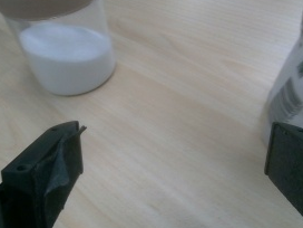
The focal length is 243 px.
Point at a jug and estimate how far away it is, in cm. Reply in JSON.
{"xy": [60, 40], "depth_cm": 18.8}
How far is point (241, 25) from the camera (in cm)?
29.3
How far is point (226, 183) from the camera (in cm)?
16.4
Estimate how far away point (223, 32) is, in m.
0.284
